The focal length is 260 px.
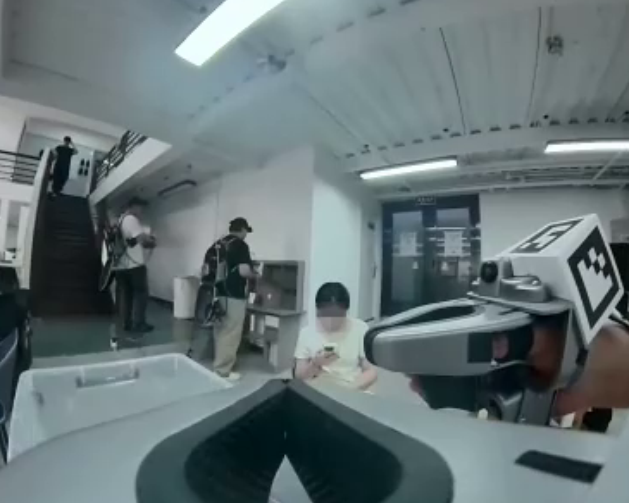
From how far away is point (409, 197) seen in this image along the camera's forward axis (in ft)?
15.778

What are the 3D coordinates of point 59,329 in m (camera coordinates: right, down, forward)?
(-3.168, 1.020, 2.285)

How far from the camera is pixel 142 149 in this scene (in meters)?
3.271

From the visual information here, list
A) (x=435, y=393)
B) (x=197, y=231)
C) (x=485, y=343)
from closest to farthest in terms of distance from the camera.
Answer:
1. (x=485, y=343)
2. (x=435, y=393)
3. (x=197, y=231)

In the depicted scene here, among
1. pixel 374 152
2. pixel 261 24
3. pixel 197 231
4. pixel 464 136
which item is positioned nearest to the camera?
pixel 261 24

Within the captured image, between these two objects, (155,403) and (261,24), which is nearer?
(155,403)

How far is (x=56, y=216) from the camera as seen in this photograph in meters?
4.009

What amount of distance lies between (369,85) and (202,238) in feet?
11.204

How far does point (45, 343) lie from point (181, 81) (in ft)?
10.083

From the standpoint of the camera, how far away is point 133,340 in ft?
8.140

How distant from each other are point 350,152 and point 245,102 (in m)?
1.801

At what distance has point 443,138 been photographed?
2.976 metres

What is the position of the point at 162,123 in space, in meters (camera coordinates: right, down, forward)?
(-1.632, -1.430, 2.377)

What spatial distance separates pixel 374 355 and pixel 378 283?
491.3 cm

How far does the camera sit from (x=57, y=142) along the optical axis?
16.788 ft

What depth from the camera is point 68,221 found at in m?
4.230

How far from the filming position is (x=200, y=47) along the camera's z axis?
1170mm

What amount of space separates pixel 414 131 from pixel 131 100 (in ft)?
10.409

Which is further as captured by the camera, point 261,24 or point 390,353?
point 261,24

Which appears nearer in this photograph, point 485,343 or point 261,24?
point 485,343

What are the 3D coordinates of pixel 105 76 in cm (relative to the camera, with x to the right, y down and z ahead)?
(-184.9, -162.5, 163.9)

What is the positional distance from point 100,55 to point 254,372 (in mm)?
3455

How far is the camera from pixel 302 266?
312.2cm
